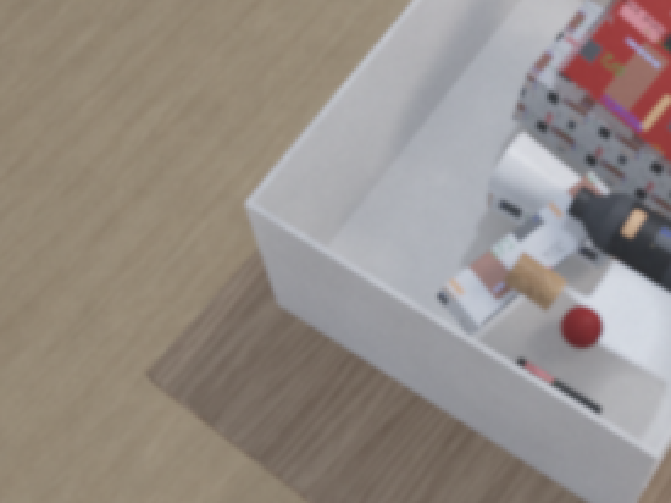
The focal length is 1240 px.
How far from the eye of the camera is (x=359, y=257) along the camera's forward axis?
1.275 meters

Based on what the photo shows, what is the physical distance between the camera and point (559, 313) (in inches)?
48.40

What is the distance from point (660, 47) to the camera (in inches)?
44.38

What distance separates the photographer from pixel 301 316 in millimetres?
1247

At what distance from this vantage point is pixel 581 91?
1191 mm

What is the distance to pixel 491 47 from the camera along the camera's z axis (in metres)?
1.371

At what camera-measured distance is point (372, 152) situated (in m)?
1.248

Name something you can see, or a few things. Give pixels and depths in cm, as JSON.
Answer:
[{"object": "cylinder", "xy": [535, 282], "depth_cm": 104.9}, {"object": "bottle", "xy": [638, 235], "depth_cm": 105.0}]

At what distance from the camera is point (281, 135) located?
94.57 inches
